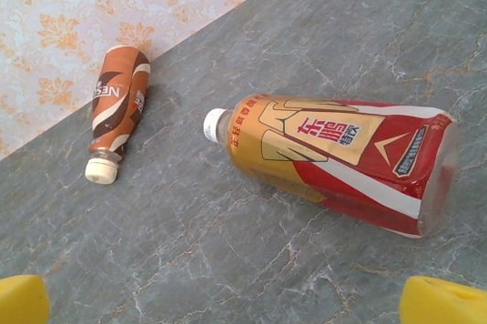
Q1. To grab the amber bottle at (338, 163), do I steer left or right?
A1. right

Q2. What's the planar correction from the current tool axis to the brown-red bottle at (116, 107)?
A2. 4.6 inches left, then 1.9 inches down

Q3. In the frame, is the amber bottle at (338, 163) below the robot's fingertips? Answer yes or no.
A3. no

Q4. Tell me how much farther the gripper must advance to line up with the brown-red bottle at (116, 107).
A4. about 12.2 inches

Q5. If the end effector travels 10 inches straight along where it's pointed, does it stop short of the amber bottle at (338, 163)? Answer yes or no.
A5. no

